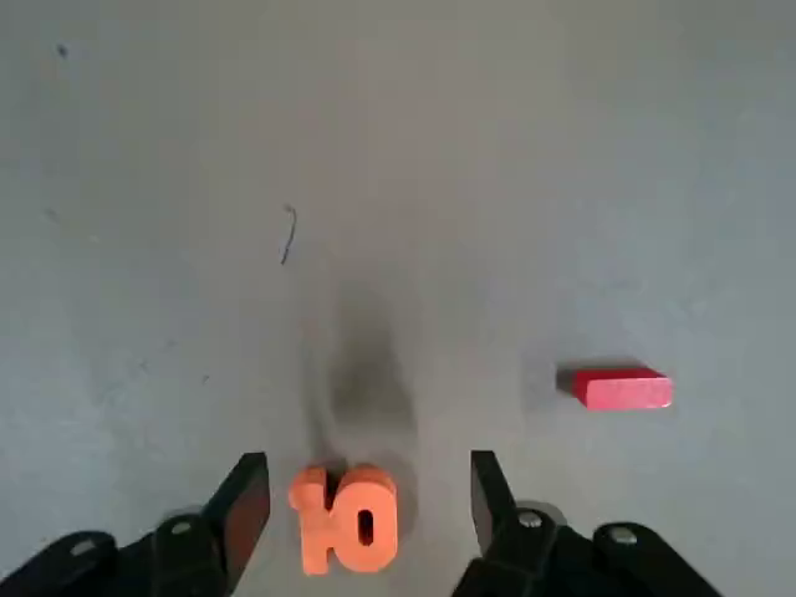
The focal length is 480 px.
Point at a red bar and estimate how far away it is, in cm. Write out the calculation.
Pixel: (624, 389)
Edge pixels: (622, 368), (622, 408)
Apparent span = 408 - 368 = 40 px
True span ~ 1.5 cm
Depth = focal length * true span / apparent span = 480 * 1.5 / 40 = 18.0 cm
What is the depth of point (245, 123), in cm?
16.9
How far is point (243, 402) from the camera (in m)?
0.182
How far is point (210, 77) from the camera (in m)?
0.166
